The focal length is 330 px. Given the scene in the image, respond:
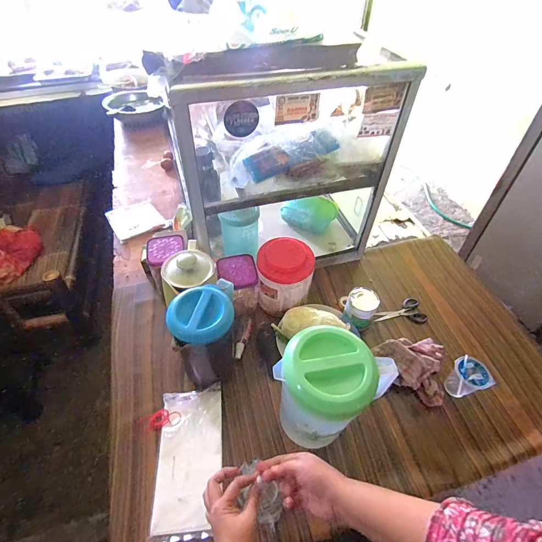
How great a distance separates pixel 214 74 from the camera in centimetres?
57.9

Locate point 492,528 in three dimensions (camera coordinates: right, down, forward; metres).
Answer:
(0.230, 0.267, 0.345)

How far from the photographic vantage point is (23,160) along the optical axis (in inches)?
81.94

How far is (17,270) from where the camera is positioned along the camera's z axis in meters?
1.592

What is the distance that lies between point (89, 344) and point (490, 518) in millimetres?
1767

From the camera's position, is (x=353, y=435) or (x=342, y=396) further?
(x=353, y=435)

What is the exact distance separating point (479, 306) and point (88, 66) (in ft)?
7.932

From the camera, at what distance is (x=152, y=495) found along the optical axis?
607 mm

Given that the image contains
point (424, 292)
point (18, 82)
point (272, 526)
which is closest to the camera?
point (272, 526)

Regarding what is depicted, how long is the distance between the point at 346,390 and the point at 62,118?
2451mm

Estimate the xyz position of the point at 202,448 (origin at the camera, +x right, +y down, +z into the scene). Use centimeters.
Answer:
(-14.0, 36.3, 66.5)

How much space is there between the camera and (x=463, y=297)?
944mm

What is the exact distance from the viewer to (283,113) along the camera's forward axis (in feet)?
2.048

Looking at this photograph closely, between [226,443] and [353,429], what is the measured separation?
0.273m

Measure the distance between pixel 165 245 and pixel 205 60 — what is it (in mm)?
445

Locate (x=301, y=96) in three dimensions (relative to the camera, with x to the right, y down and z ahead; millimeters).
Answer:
(58, -329, 617)

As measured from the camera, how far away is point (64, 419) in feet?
5.072

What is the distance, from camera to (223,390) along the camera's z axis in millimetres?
751

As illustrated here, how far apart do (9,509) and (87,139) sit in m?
2.036

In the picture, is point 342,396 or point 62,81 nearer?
point 342,396

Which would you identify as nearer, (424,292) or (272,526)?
(272,526)

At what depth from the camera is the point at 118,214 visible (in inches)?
44.25

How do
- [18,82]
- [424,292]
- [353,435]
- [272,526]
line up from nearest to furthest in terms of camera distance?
1. [272,526]
2. [353,435]
3. [424,292]
4. [18,82]
